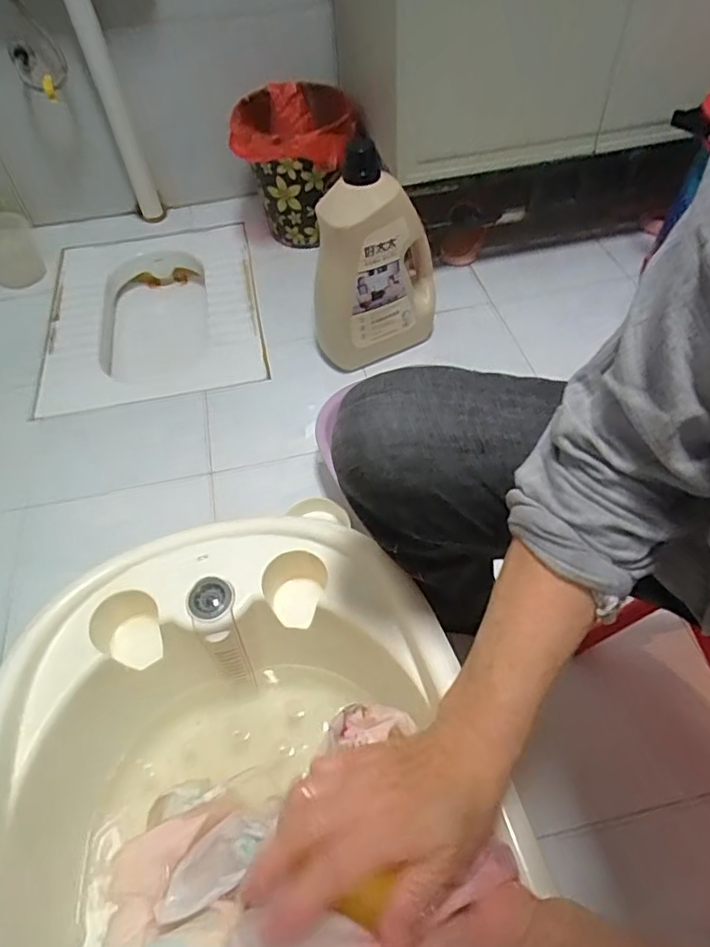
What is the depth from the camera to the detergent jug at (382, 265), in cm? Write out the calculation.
Edges: (357, 132), (356, 371)
Real size across the view ≈ 41.0 cm
Size in pixels = √((357 − 356)² + (371 − 132)²) = 239 px
Focal length ≈ 580 px
Depth = focal length × real size ÷ size in pixels = 580 × 41.0 ÷ 239 = 99.5 cm
